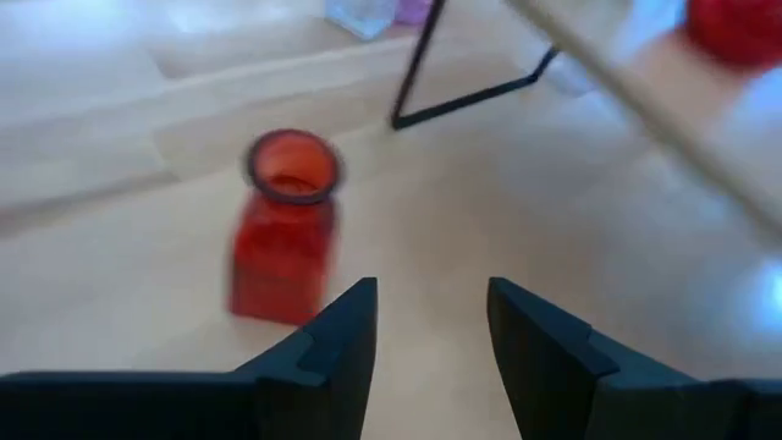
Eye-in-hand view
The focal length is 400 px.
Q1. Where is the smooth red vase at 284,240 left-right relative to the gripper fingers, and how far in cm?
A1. Left: 6cm.

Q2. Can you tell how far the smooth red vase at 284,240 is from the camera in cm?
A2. 18cm.

